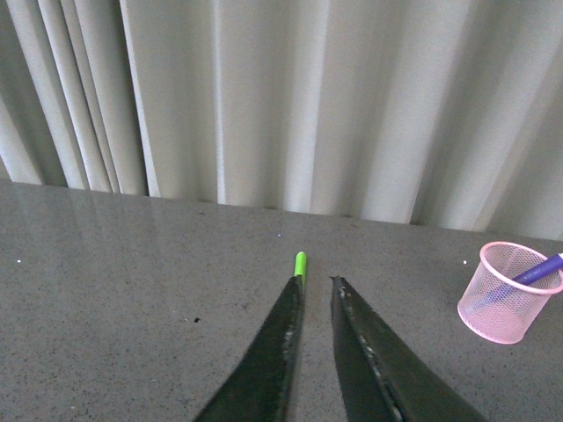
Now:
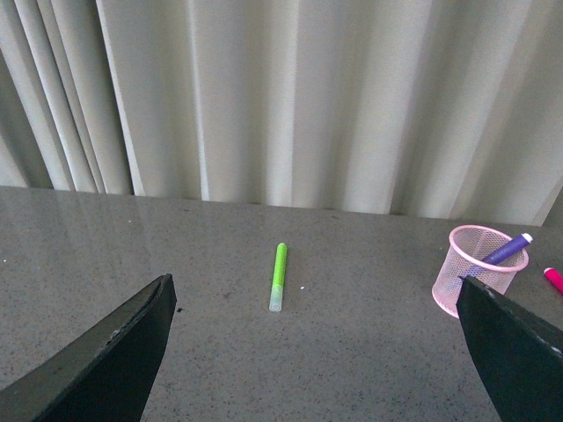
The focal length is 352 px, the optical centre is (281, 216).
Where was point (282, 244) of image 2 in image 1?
[302, 253]
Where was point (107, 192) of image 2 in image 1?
[122, 192]
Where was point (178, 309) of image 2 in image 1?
[195, 319]
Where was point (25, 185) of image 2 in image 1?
[39, 183]
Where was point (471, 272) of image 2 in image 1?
[501, 291]
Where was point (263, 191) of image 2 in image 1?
[280, 195]
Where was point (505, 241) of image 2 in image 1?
[539, 260]
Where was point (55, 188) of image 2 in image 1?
[70, 186]
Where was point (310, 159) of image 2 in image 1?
[332, 165]
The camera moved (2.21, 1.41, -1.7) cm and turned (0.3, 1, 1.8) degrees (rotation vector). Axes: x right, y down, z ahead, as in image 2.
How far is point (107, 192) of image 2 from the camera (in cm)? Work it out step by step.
Match in image 1: (122, 192)
Lens distortion: small
Corrected for the turn = (122, 192) rotated by (-0.3, -1, -1.8) degrees = (114, 199)
Parallax in x = 114 - 107 = 7 px, too small to triangulate
Estimated depth ≈ 70.2 cm
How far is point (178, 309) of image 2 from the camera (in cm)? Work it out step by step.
Match in image 1: (195, 319)
Lens distortion: small
Corrected for the turn = (195, 319) rotated by (-0.3, -1, -1.8) degrees = (192, 324)
Parallax in y = 324 - 309 = 15 px
Pixels from centre = 324 - 216 = 108 px
Depth = (focal length · move down - pixels from centre · move ahead) / parallax = (352 · 1.41 - 108 · (-1.7)) / 15 = (496.32 - (-183.6)) / 15 = 679.92 / 15 = 45.3 cm
